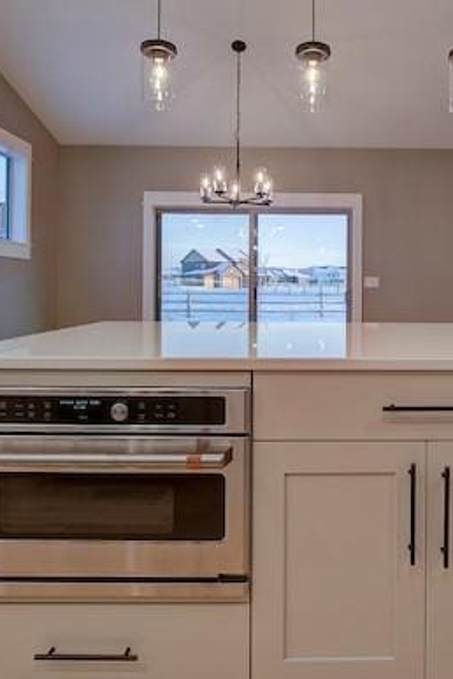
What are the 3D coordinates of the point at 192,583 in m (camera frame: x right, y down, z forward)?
(-0.07, 0.55, 1.33)

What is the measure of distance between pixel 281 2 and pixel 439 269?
3036 mm

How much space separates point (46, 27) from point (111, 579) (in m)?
4.32

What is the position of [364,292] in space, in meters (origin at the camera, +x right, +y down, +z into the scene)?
(1.42, -0.49, 5.89)

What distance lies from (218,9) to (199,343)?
11.4ft

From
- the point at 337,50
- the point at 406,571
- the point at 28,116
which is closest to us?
the point at 406,571

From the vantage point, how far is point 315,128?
553 cm

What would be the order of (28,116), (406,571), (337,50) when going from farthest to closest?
(28,116), (337,50), (406,571)

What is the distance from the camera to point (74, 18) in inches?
169

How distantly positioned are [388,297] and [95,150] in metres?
3.34

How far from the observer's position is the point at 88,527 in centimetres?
134

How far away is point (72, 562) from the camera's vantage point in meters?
1.34

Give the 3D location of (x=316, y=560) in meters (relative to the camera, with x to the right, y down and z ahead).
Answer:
(0.21, 0.50, 1.32)

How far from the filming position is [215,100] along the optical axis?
205 inches

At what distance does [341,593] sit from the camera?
52.1 inches

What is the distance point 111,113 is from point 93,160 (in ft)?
2.20

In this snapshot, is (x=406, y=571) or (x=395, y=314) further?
(x=395, y=314)

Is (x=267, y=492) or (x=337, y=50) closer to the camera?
(x=267, y=492)

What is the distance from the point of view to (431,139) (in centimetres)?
557

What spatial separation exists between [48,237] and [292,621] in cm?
520

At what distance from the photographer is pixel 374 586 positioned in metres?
1.32

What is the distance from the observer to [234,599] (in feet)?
4.37

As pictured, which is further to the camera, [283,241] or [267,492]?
[283,241]
